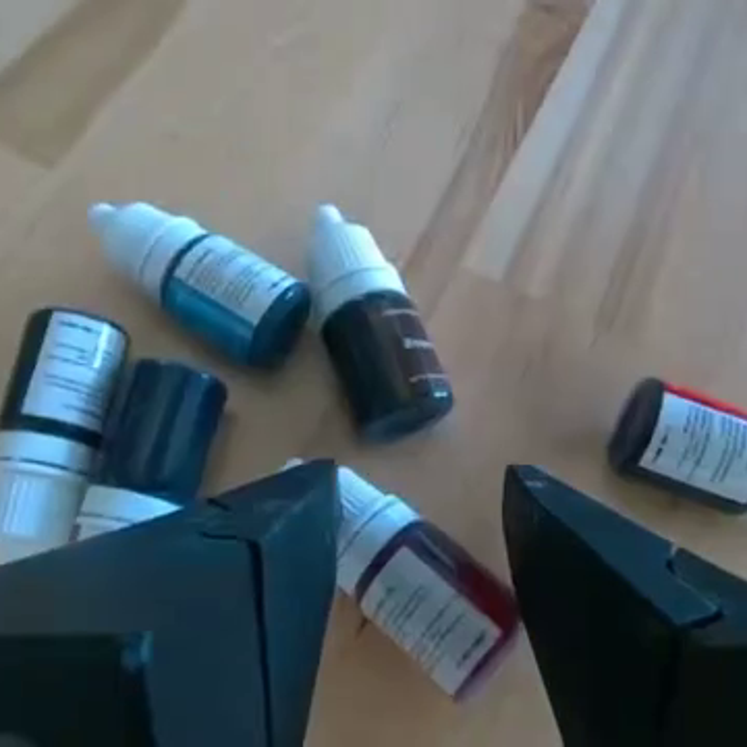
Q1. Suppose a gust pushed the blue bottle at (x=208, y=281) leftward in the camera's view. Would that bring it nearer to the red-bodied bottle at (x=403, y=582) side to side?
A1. no

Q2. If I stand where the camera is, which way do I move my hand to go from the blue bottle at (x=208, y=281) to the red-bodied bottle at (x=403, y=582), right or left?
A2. right

